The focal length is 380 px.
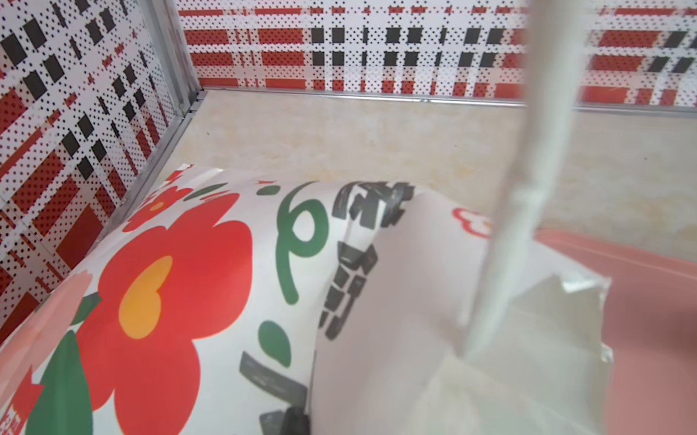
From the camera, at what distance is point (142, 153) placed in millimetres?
526

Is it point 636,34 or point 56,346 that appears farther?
point 636,34

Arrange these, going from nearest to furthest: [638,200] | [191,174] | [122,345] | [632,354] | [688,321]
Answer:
[122,345], [191,174], [632,354], [688,321], [638,200]

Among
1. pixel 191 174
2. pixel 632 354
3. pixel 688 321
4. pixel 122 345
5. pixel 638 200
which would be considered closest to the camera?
pixel 122 345

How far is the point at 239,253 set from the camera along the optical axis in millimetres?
128

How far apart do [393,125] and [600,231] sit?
0.261m

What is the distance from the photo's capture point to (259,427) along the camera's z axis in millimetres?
107

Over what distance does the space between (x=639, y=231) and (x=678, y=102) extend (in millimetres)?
309

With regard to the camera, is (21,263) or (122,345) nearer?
(122,345)

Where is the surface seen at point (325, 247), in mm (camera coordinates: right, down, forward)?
(-8, 9, 127)

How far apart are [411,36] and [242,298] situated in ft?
1.723

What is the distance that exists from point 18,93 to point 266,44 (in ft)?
1.104

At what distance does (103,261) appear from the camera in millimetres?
147

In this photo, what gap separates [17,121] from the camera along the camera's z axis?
32.4 cm

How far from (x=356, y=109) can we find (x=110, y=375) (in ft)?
1.581

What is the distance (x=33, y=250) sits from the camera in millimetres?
355

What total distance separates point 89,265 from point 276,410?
104mm

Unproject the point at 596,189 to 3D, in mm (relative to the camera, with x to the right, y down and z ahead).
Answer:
(276, -30, 456)

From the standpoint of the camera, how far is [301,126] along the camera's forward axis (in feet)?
1.713

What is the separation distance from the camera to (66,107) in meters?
0.382

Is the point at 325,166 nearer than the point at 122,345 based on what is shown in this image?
No

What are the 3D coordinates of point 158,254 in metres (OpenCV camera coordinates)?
(-0.073, 0.013, 0.137)

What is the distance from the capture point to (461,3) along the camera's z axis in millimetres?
518
